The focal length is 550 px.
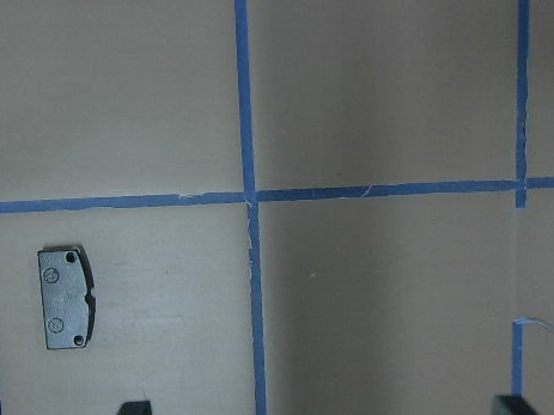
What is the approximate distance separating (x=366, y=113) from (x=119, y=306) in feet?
0.917

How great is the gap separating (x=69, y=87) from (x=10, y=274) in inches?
6.80

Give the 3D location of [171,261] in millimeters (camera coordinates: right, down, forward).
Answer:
(-94, 48, 494)

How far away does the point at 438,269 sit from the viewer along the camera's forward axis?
50.5 cm

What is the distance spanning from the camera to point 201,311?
50.0 centimetres

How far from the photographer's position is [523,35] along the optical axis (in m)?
0.485

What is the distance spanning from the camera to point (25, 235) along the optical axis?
0.486 meters

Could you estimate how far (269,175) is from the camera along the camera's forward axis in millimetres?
489

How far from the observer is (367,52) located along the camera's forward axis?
0.481m

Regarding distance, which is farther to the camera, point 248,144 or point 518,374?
point 518,374

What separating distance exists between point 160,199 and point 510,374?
361 mm

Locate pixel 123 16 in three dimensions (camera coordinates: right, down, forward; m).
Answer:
(-0.129, -0.162, 0.470)

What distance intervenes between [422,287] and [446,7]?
24.7cm

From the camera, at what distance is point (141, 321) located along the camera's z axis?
19.63 inches

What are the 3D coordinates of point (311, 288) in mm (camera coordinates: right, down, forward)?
(31, 74, 502)

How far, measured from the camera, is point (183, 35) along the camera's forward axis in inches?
18.64

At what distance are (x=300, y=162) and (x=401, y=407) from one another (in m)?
0.248

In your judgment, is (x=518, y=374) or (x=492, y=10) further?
(x=518, y=374)

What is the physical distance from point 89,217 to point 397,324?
29.4 cm

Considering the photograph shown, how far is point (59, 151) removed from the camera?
1.574ft
